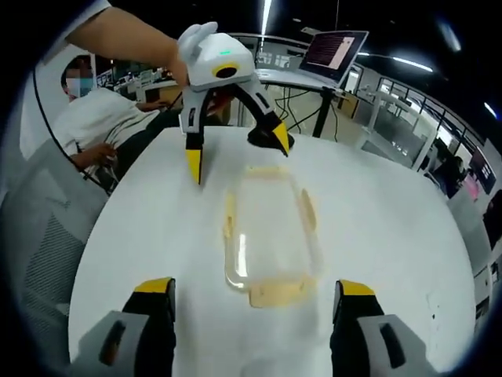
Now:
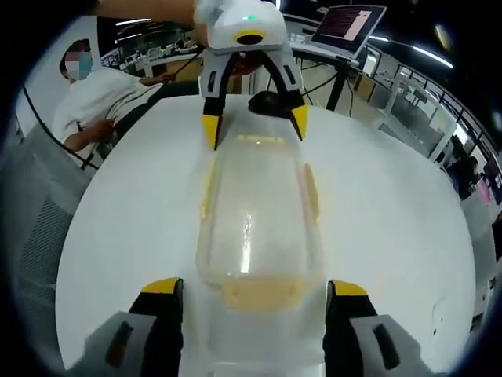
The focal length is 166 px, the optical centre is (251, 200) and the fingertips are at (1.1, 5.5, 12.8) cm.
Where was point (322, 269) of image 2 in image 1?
[324, 271]
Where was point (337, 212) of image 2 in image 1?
[330, 224]
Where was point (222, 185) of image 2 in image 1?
[238, 210]
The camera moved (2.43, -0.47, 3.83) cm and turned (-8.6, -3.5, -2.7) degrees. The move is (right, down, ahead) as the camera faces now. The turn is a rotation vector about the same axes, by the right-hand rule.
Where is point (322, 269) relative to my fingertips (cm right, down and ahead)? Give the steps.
Match in image 1: (324, 271)
Lens distortion: too large to triangulate
Depth ≈ 13.4 cm
Right of the camera ≈ 6.6 cm
Down from the camera ≈ 6.4 cm
Offset = (right, down, depth) − fingertips = (6.6, 6.4, 13.4) − (1.1, 5.5, 12.8) = (5.5, 0.9, 0.6) cm
Between the fingers? no
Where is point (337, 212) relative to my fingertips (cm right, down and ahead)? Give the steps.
Match in image 1: (330, 224)
Lens distortion: small
Without the rotation = (330, 224) rotated by (8.6, 3.5, 2.7) degrees = (341, 203)
Disparity in y = 203 − 212 = -9 px, too small to triangulate
Depth ≈ 17.0 cm
Right of the camera ≈ 9.8 cm
Down from the camera ≈ 1.4 cm
Offset = (right, down, depth) − fingertips = (9.8, 1.4, 17.0) − (1.1, 5.5, 12.8) = (8.7, -4.1, 4.2) cm
Between the fingers? no
